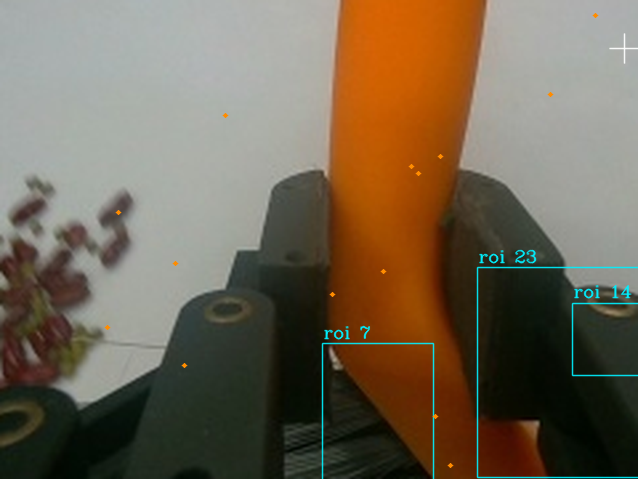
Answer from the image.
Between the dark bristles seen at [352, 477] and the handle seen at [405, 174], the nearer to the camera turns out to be the handle.
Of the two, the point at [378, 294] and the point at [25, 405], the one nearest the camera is the point at [25, 405].
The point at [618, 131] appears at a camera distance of 21 centimetres.
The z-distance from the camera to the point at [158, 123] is 27 centimetres.
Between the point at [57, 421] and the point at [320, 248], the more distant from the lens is the point at [320, 248].
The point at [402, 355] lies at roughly 10 centimetres from the camera.
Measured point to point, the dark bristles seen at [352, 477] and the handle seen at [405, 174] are 9 centimetres apart.
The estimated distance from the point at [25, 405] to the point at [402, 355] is 6 centimetres.
